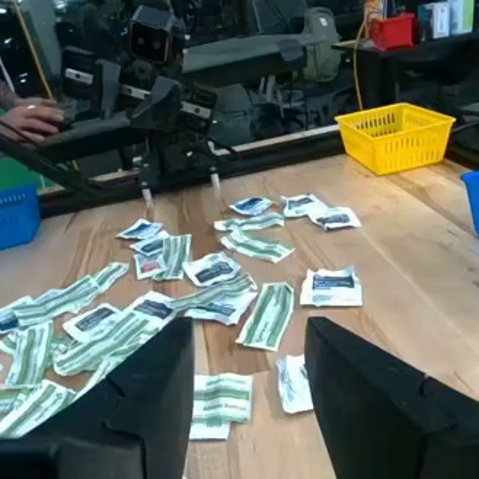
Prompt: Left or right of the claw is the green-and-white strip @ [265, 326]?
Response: right

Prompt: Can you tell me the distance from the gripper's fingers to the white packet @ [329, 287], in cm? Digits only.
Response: 31.3

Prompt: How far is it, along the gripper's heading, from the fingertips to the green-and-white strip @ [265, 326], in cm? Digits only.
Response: 23.7

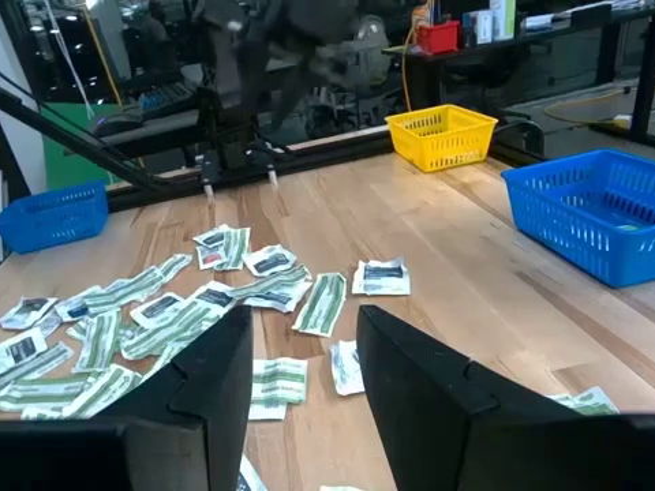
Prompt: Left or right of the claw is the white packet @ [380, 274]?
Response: right

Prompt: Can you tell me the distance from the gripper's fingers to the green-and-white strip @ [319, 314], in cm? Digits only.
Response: 27.3

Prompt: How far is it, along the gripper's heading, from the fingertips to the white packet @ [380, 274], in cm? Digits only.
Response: 28.2

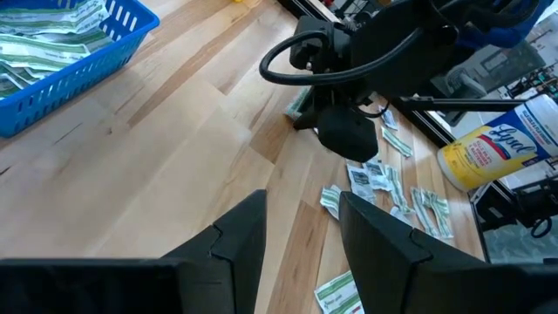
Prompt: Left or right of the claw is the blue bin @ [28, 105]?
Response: left

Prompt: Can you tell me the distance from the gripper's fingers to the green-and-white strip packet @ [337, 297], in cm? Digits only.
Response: 21.2

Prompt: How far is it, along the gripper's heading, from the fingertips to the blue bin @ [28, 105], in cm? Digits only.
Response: 7.7

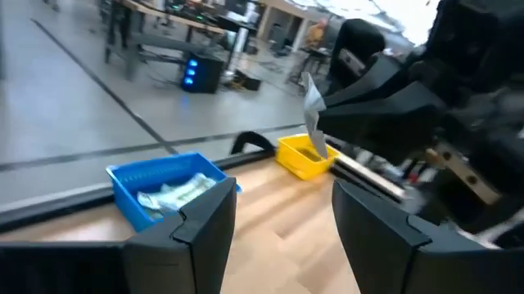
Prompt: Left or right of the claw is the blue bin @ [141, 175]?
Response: left

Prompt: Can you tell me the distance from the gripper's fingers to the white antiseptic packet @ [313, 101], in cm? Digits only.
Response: 8.9

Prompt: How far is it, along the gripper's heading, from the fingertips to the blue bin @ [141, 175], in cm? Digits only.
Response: 24.8

